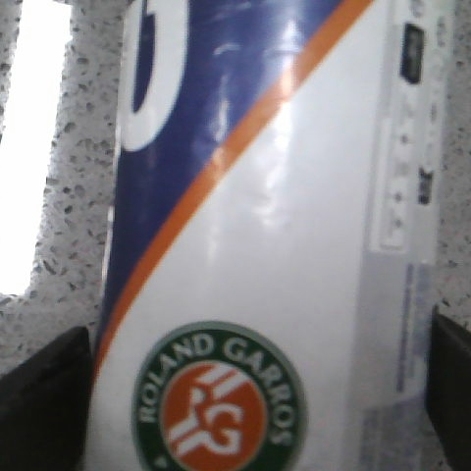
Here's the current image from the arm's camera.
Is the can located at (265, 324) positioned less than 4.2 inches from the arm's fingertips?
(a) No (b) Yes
(b) Yes
